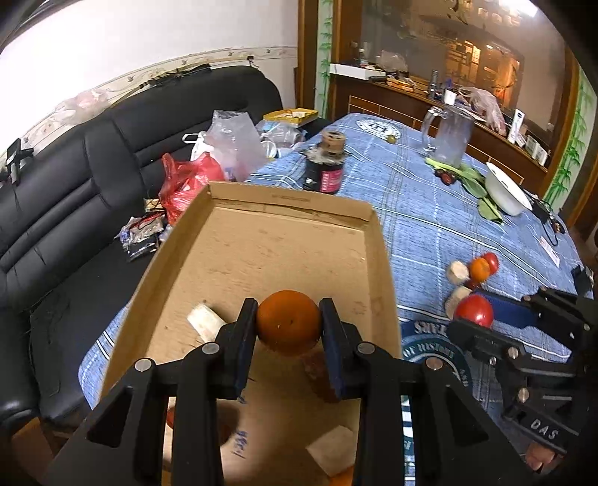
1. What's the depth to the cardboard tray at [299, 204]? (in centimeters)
26.7 centimeters
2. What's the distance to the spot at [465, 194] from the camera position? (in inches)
14.2 inches
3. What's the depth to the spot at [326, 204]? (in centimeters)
26.2 centimeters
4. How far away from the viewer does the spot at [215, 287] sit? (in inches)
8.1 inches
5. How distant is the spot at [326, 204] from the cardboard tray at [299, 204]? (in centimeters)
3.1 centimeters
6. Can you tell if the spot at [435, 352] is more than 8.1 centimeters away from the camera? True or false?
true
